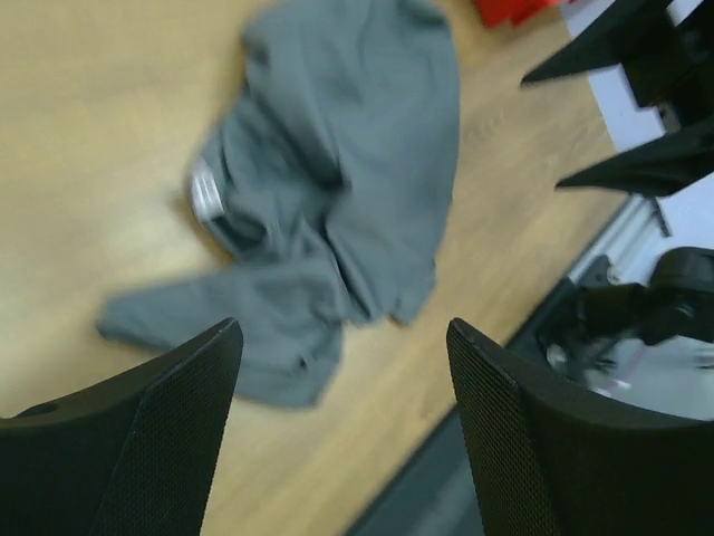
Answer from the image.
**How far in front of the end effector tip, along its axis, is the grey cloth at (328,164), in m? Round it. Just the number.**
0.15

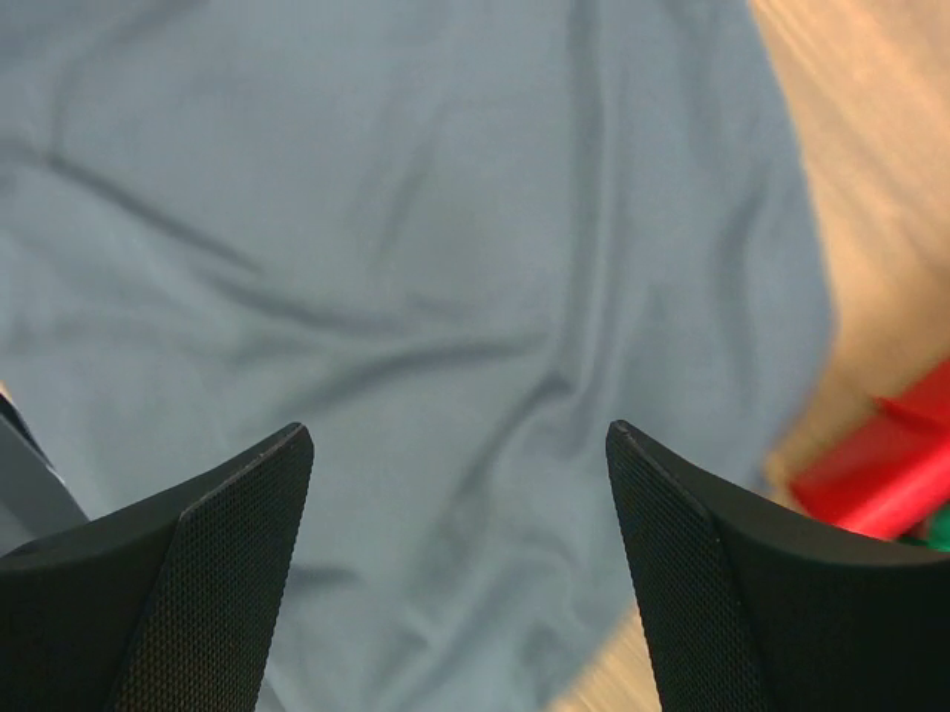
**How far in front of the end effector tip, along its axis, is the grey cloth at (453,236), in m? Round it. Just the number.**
0.14

